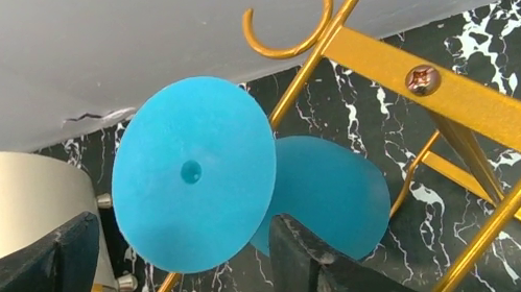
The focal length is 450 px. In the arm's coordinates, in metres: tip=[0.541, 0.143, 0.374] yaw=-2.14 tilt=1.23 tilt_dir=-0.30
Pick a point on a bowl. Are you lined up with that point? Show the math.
Bowl: pixel (331, 196)
Where the gripper would land if lowered straight down: (210, 228)
Error right in the picture ≈ 0.015 m
Error up in the picture ≈ 0.024 m
Picture right, in the arm's axes = (cos(yaw), sin(yaw)) = (cos(-2.14), sin(-2.14)) = (-0.539, -0.842)
Picture up, in the arm's axes = (-sin(yaw), cos(yaw)) = (0.842, -0.539)
Move = error right * picture right + error up * picture up = 0.015 * (-0.539, -0.842) + 0.024 * (0.842, -0.539) = (0.012, -0.026) m
New position = tip + move = (0.541, 0.143) + (0.012, -0.026) = (0.553, 0.117) m
Distance to move = sqrt(0.012^2 + (-0.026)^2) = 0.029 m
Lined up (within 0.02 m)? 0.029 >= 0.02, so no
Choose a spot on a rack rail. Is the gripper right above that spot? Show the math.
Rack rail: pixel (482, 107)
Where the gripper would land if lowered straight down: (210, 228)
Error right in the picture ≈ 0.089 m
Error up in the picture ≈ 0.025 m
Picture right, in the arm's axes = (cos(yaw), sin(yaw)) = (cos(-2.14), sin(-2.14)) = (-0.539, -0.842)
Picture up, in the arm's axes = (-sin(yaw), cos(yaw)) = (0.842, -0.539)
Move = error right * picture right + error up * picture up = 0.089 * (-0.539, -0.842) + 0.025 * (0.842, -0.539) = (-0.027, -0.088) m
New position = tip + move = (0.541, 0.143) + (-0.027, -0.088) = (0.514, 0.055) m
Distance to move = sqrt((-0.027)^2 + (-0.088)^2) = 0.092 m
Lined up (within 0.02 m)? 0.092 >= 0.02, so no
